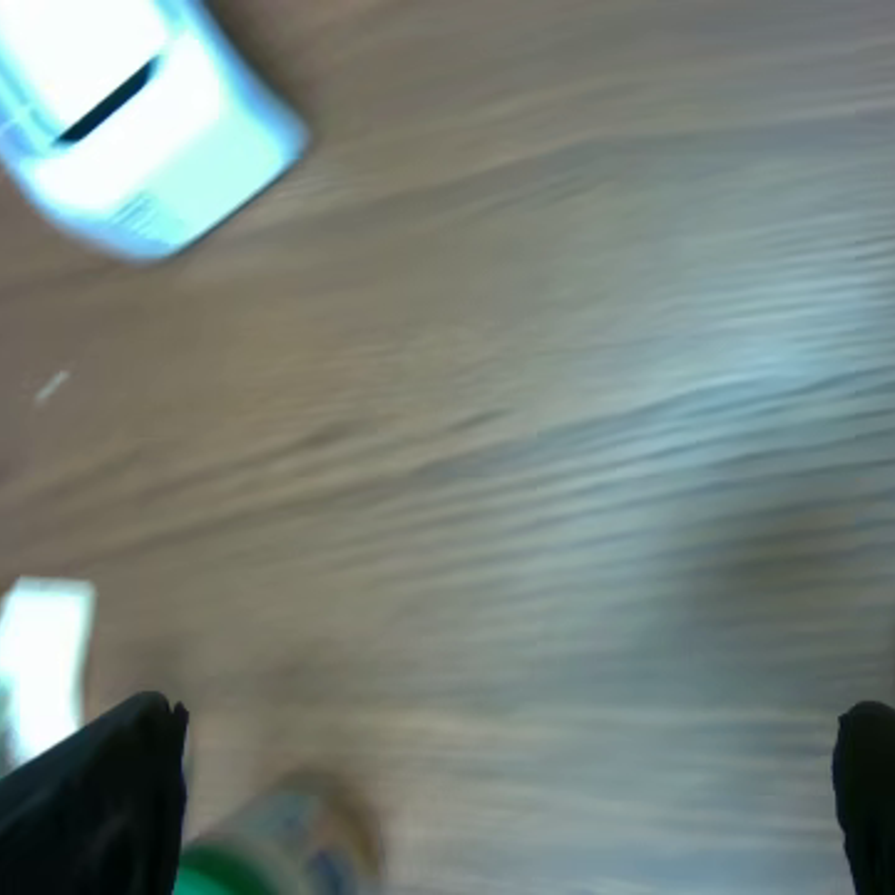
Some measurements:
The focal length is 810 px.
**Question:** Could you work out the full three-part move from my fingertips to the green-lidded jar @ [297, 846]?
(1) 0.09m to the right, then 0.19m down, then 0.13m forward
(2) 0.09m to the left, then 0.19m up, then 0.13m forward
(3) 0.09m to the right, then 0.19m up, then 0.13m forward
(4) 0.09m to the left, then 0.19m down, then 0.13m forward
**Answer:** 4

